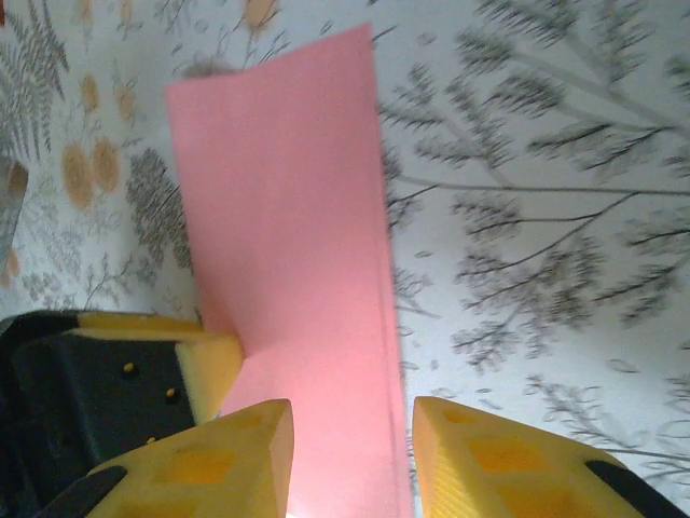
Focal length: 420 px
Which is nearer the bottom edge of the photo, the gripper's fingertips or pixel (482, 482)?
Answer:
Pixel (482, 482) is nearer the bottom of the photo than the gripper's fingertips.
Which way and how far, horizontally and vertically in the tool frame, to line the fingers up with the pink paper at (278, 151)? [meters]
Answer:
Go 0.026 meters to the left and 0.042 meters up.
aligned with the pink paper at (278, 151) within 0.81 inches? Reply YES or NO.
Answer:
NO
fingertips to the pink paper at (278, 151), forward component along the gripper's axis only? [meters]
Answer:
Looks like 0.088 meters.
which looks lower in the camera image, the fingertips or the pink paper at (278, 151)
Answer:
The fingertips are lower in the camera image.
